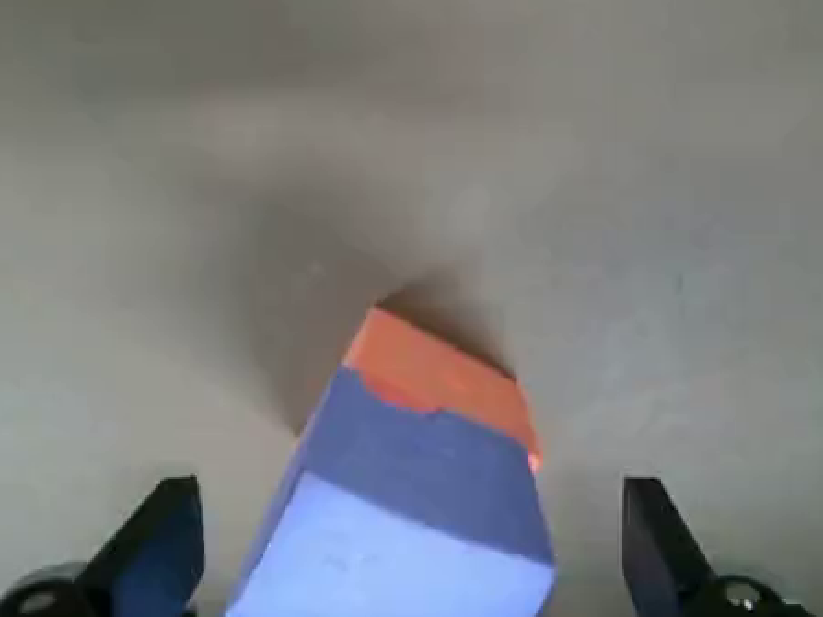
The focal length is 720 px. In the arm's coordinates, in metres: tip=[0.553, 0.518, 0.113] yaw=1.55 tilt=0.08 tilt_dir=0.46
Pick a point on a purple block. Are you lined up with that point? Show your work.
Purple block: pixel (402, 525)
Going straight down, the gripper lands at: (418, 483)
Offset right in the picture ≈ -0.003 m
Offset up in the picture ≈ 0.001 m
Picture right, in the arm's axes = (cos(yaw), sin(yaw)) = (cos(1.55), sin(1.55)) = (0.021, 1.000)
Picture up, in the arm's axes = (-sin(yaw), cos(yaw)) = (-1.000, 0.021)
Move = offset right × picture right + offset up × picture up = -0.003 × (0.021, 1.000) + 0.001 × (-1.000, 0.021) = (-0.001, -0.003) m
New position = tip + move = (0.553, 0.518) + (-0.001, -0.003) = (0.552, 0.515) m
Distance to move = √((-0.001)² + (-0.003)²) = 0.003 m
Lined up (within 0.02 m)? 0.003 < 0.02, so yes
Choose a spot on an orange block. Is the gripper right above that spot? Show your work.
Orange block: pixel (437, 367)
Going straight down, the gripper lands at: (418, 483)
Offset right in the picture ≈ 0.004 m
Offset up in the picture ≈ -0.003 m
Picture right, in the arm's axes = (cos(yaw), sin(yaw)) = (cos(1.55), sin(1.55)) = (0.021, 1.000)
Picture up, in the arm's axes = (-sin(yaw), cos(yaw)) = (-1.000, 0.021)
Move = offset right × picture right + offset up × picture up = 0.004 × (0.021, 1.000) + (-0.003) × (-1.000, 0.021) = (0.003, 0.004) m
New position = tip + move = (0.553, 0.518) + (0.003, 0.004) = (0.556, 0.522) m
Distance to move = √(0.003² + 0.004²) = 0.005 m
Lined up (within 0.02 m)? 0.005 < 0.02, so yes
